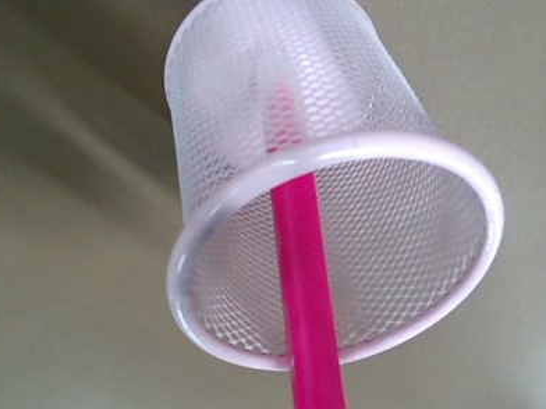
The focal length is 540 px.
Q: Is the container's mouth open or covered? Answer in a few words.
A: Open, with no lid
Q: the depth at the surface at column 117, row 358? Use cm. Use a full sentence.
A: The surface at column 117, row 358 has a depth from the camera of 31.2 cm.
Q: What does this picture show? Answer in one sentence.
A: A pale pinkish-white mesh cup with a long, bright pink stick-like object partly inside it, against a plain greyish-tan surface.
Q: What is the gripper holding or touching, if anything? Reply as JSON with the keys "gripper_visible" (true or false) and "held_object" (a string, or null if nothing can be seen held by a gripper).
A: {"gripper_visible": false, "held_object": null}
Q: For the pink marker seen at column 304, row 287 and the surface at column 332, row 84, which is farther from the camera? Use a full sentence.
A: When the pink marker seen at column 304, row 287 and the surface at column 332, row 84 are compared by camera distance, the farther is the pink marker seen at column 304, row 287.
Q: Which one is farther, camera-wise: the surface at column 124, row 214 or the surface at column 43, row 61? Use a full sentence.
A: Of the surface at column 124, row 214 and the surface at column 43, row 61, the one farther from the camera is the surface at column 124, row 214.
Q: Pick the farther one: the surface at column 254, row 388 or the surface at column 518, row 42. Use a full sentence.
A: Of the surface at column 254, row 388 and the surface at column 518, row 42, the one with the larger depth is the surface at column 254, row 388.
